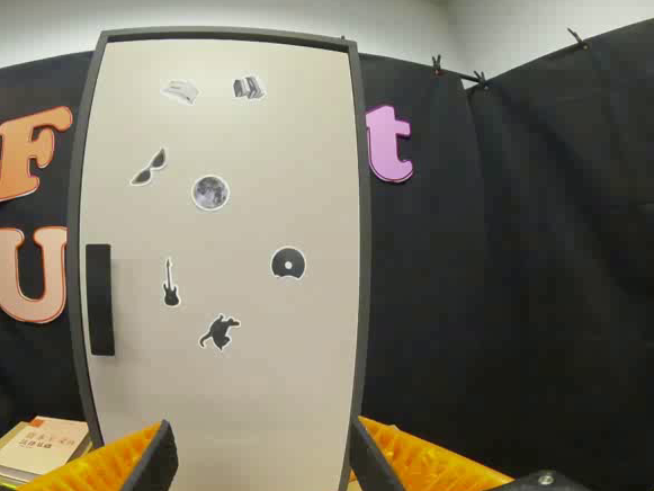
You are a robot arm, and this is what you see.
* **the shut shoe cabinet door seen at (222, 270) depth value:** 0.400 m
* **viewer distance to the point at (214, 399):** 0.386 m
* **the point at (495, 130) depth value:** 1.069 m
